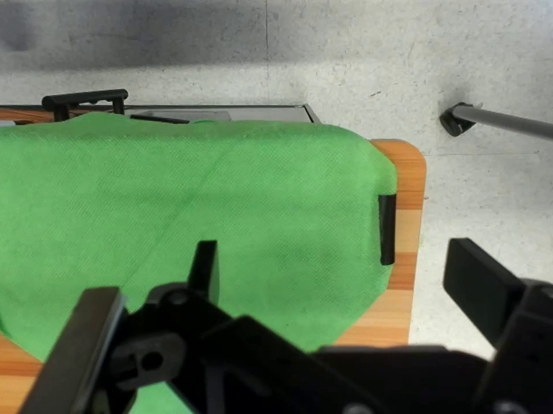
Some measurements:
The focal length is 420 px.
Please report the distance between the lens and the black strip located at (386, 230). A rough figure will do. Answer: Around 12 inches.
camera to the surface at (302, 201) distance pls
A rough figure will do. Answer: Around 12 inches.
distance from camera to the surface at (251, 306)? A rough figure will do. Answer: Around 13 inches.
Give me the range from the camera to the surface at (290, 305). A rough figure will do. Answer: Around 13 inches.
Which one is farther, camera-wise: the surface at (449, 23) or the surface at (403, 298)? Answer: The surface at (449, 23).
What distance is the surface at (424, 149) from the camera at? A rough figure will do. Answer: Around 36 inches.
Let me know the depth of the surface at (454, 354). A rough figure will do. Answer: Around 4 inches.
